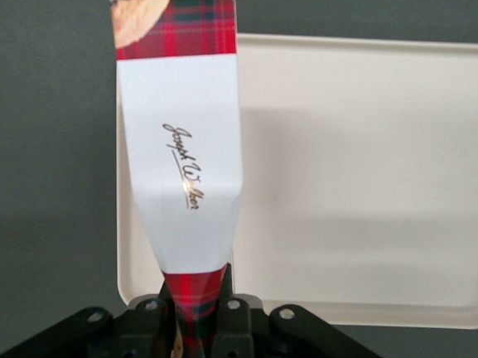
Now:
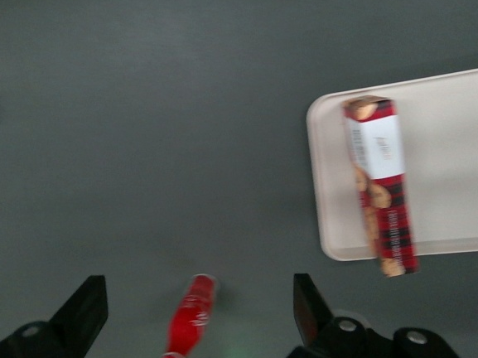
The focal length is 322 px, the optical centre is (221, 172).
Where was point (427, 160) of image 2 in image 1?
[308, 169]
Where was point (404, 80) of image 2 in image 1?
[291, 49]
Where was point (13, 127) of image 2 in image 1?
out of view
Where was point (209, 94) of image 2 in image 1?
[9, 7]
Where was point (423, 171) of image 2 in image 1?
[302, 186]
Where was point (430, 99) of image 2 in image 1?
[320, 83]
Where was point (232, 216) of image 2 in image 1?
[20, 212]
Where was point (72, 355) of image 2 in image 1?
on the gripper
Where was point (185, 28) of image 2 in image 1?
out of view
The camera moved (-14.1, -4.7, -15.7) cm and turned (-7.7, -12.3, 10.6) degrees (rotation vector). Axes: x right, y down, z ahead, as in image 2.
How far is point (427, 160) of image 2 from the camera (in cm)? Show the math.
Same point in image 1: (308, 169)
Lens distortion: small
Without the rotation = (308, 169) rotated by (7.7, 12.3, -10.6) degrees = (383, 99)
Disparity in y = 99 - 160 = -61 px
Pixels from centre = 99 - 172 = -73 px
Depth = (focal length × move down - pixels from centre × move ahead) / disparity = (322 × (-4.7) - (-73) × (-15.7)) / (-61) = (-1513.4 - 1146.1) / (-61) = -2659.5 / (-61) = 43.6 cm
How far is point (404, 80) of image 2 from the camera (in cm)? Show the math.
Same point in image 1: (291, 49)
Lens distortion: small
Without the rotation = (291, 49) rotated by (7.7, 12.3, -10.6) degrees = (343, -34)
Disparity in y = -34 - 80 = -114 px
Pixels from centre = -34 - 172 = -206 px
Depth = (focal length × move down - pixels from centre × move ahead) / disparity = (322 × (-4.7) - (-206) × (-15.7)) / (-114) = (-1513.4 - 3234.2) / (-114) = -4747.6 / (-114) = 41.6 cm
